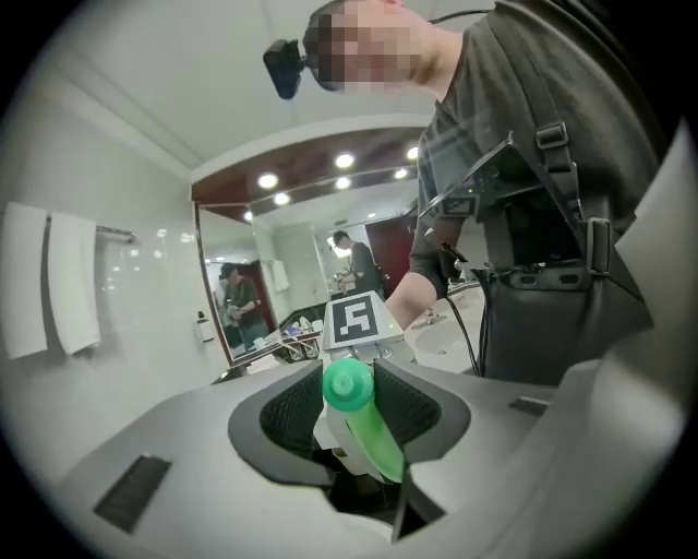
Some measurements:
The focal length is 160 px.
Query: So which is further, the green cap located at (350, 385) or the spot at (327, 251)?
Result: The spot at (327, 251)
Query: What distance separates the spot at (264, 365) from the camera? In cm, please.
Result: Roughly 88.8 centimetres
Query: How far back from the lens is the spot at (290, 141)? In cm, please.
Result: Roughly 75.6 centimetres
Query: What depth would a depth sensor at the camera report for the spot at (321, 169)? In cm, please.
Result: Roughly 96.6 centimetres
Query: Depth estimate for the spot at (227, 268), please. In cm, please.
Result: Roughly 104.8 centimetres
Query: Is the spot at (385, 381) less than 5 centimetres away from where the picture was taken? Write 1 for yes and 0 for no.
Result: 0
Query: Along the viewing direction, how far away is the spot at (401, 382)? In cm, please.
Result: Roughly 6.9 centimetres
